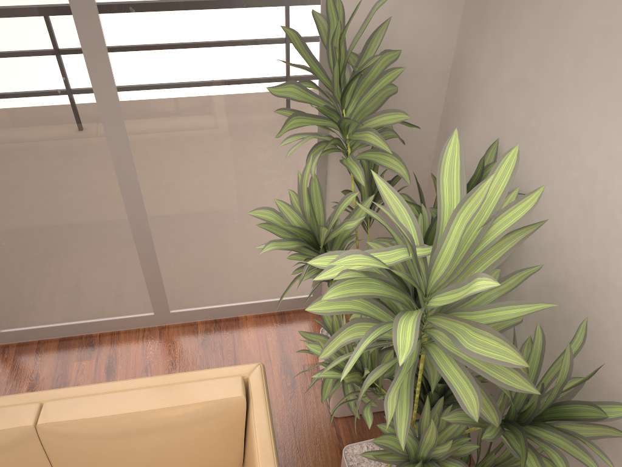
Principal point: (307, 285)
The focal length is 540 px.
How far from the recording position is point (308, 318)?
3.56 m

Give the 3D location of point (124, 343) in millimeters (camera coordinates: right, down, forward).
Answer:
(-1152, 364, 3387)

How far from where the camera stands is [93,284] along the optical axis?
10.3ft

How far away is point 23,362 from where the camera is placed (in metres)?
3.27

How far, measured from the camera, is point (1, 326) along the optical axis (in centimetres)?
325

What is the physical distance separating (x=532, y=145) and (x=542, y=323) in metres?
0.68

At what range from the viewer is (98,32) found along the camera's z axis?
7.26 feet

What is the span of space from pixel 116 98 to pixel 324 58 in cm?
96

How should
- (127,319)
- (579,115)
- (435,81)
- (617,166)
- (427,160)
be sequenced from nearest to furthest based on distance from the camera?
(617,166), (579,115), (435,81), (427,160), (127,319)

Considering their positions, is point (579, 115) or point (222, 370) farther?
point (222, 370)

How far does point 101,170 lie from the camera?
265 centimetres

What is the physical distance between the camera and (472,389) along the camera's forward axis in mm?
1335

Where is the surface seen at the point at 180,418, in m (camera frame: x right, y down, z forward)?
(-0.50, 0.52, 2.11)

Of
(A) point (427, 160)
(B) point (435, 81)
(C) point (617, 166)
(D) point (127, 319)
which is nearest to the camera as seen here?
(C) point (617, 166)

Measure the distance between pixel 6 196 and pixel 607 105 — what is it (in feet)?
8.58

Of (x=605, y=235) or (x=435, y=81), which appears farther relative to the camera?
(x=435, y=81)

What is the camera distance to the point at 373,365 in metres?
1.88

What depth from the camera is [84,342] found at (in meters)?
3.39

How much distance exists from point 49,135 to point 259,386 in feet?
4.97

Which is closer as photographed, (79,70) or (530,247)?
(530,247)

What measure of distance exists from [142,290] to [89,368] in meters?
0.57

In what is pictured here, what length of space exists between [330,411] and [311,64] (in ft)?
6.09

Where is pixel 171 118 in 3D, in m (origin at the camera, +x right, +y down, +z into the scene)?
(-0.64, -0.79, 2.53)
